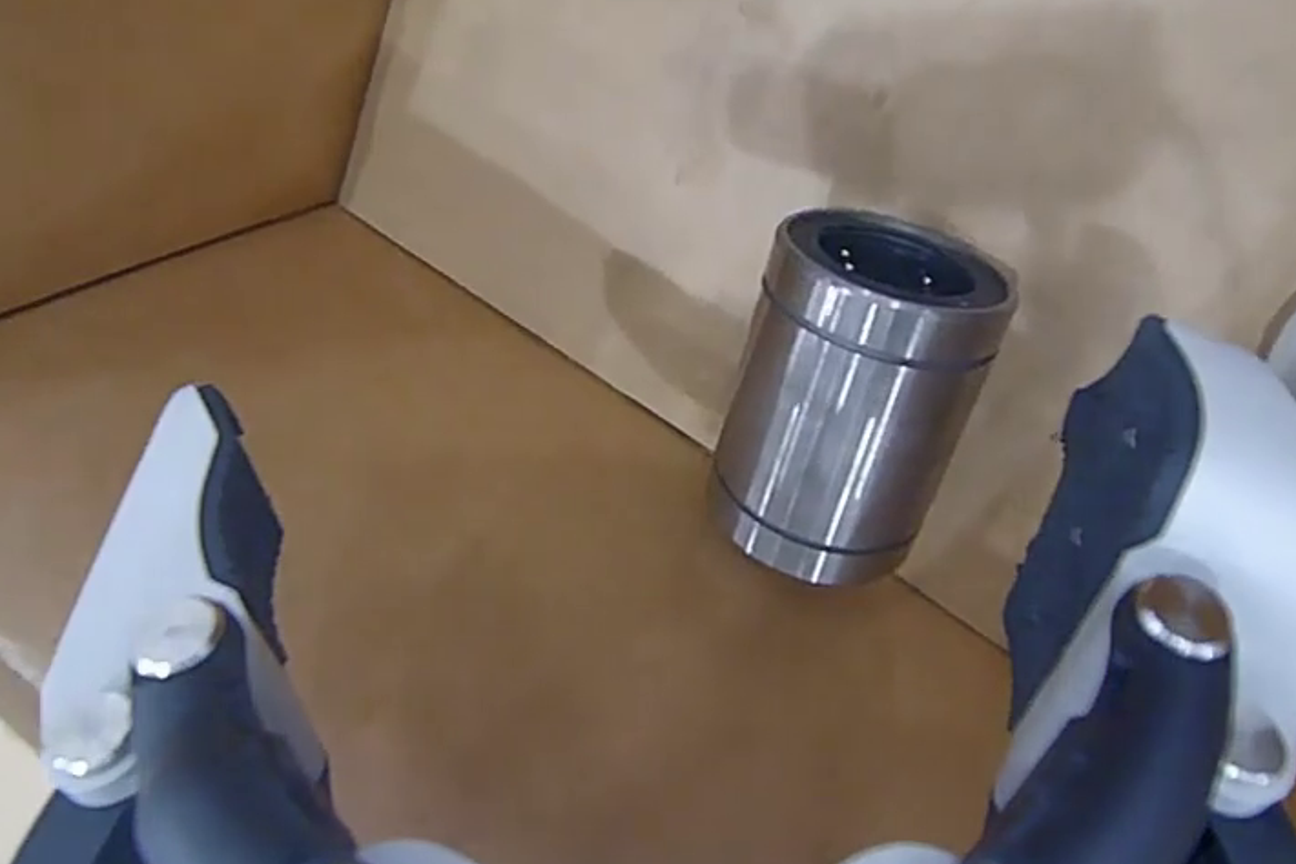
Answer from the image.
Is the cylinder at (879, 323) more than 30 millimeters wide, edge to edge? Yes
Can u tell how long the cylinder at (879, 323) is 76 millimeters
What's the depth to the cylinder at (879, 323)? 152 millimeters
